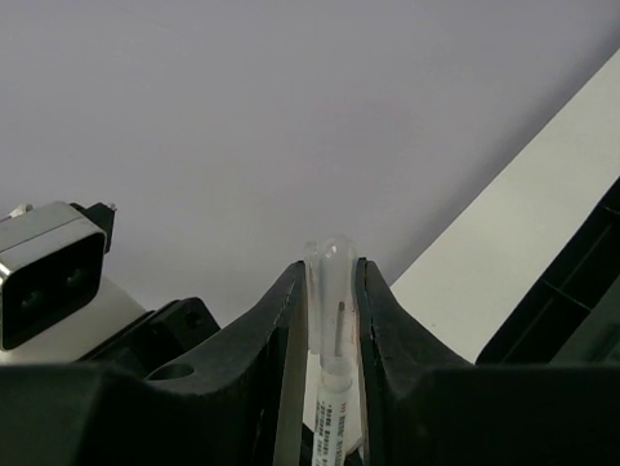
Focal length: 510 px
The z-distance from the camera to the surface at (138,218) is 58 cm.
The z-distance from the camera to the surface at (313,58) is 53 cm.
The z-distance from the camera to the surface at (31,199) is 55 cm.
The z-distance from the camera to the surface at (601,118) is 52 cm.
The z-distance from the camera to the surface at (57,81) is 50 cm.
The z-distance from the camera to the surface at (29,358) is 19 cm.
